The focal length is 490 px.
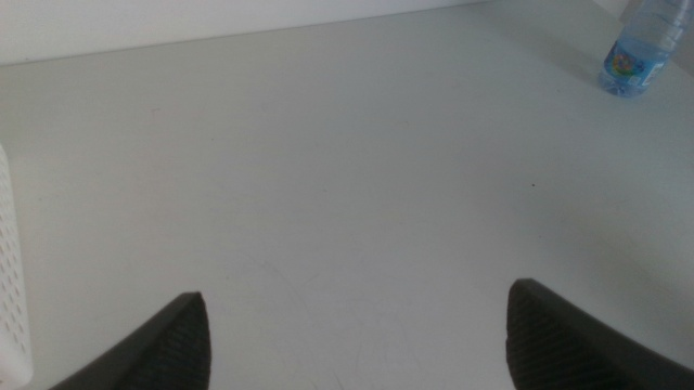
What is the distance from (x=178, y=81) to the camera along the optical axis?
1.867 ft

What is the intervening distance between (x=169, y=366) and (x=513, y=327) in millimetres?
76

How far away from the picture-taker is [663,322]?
421 millimetres

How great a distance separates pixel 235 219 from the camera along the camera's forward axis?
1.466 ft

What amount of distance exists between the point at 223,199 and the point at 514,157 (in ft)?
1.036

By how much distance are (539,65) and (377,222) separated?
37.6cm

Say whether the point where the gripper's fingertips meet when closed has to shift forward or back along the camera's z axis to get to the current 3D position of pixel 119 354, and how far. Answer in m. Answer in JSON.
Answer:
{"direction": "back", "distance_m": 0.032}

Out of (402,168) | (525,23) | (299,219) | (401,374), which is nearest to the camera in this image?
(401,374)

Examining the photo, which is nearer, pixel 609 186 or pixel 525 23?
pixel 609 186

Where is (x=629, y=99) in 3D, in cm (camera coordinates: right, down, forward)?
(36.7, -12.5, 64.1)

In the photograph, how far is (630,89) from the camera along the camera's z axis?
617mm

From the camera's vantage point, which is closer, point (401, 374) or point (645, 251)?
point (401, 374)

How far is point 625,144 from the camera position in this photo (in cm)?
57.7

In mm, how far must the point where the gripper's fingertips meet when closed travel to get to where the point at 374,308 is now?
290

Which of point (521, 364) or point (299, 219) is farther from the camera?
point (299, 219)

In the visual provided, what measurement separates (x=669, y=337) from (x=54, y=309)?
0.493 metres

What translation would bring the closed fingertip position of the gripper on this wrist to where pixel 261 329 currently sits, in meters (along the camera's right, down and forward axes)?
(-0.069, 0.073, 0.260)

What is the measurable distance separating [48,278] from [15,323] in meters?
0.059

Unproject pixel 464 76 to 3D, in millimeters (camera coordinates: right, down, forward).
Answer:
(154, -155, 642)

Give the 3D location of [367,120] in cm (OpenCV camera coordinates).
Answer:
(2.3, -8.5, 56.2)

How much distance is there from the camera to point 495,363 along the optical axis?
381mm

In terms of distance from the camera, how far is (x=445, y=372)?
373 millimetres

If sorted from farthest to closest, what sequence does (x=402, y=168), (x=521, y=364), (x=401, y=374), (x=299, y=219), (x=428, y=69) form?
(x=428, y=69) → (x=402, y=168) → (x=299, y=219) → (x=401, y=374) → (x=521, y=364)

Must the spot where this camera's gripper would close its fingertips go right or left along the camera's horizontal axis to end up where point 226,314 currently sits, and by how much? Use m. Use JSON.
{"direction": "left", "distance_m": 0.098}

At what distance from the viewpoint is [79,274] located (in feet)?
1.295

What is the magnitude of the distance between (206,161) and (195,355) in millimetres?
403

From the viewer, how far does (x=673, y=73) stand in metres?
0.695
